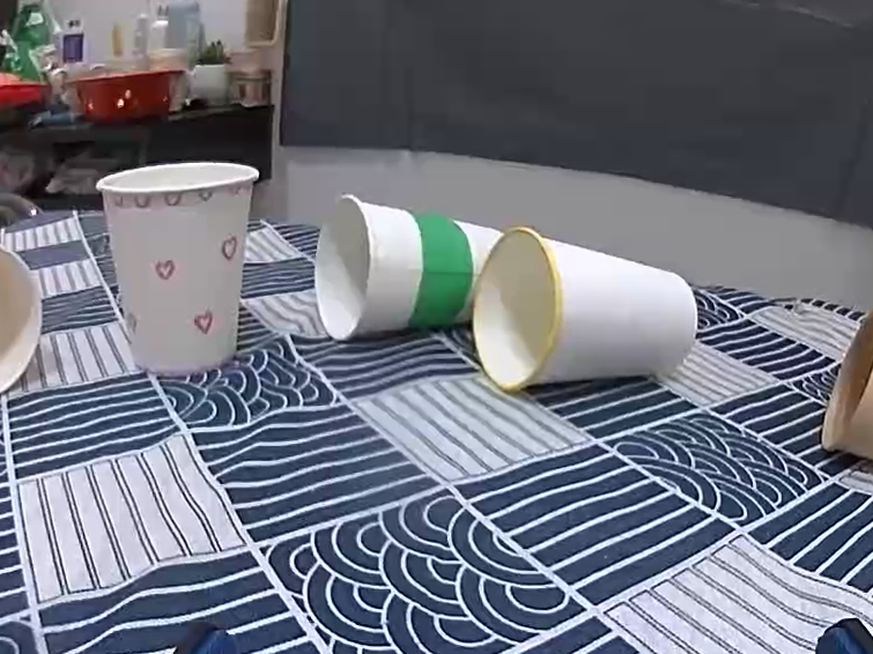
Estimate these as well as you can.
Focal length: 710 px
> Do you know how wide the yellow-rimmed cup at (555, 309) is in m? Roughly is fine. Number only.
0.06
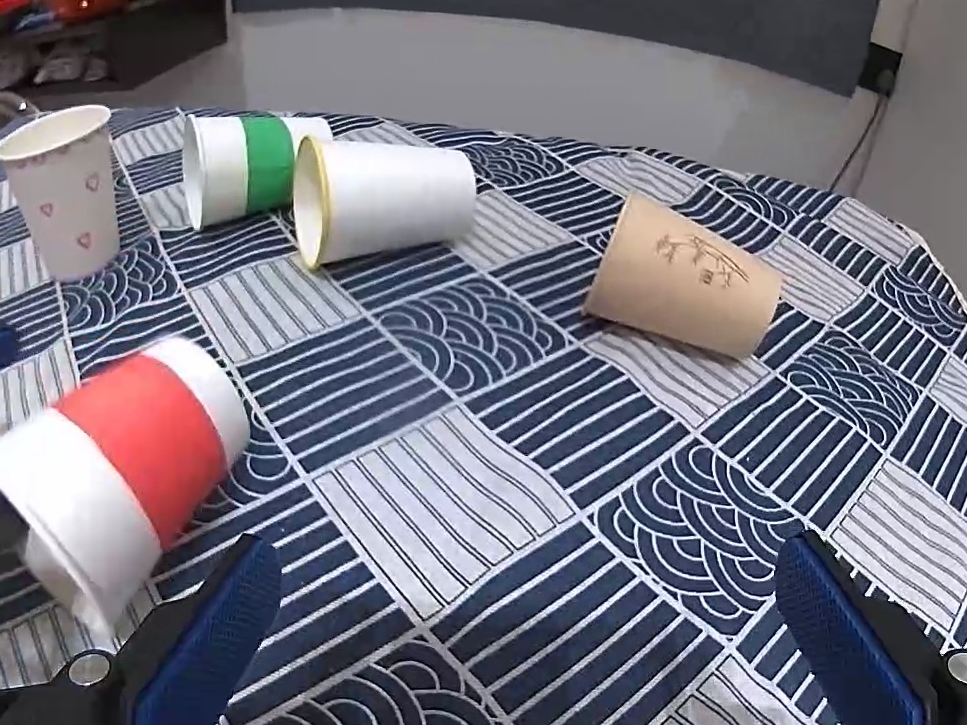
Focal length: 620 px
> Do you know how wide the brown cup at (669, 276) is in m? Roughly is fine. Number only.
0.05
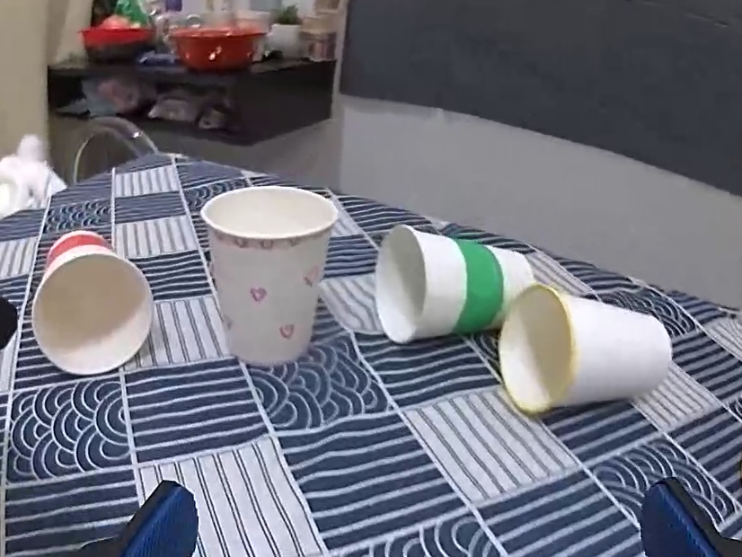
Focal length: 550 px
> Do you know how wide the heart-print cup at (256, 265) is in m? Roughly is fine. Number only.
0.06
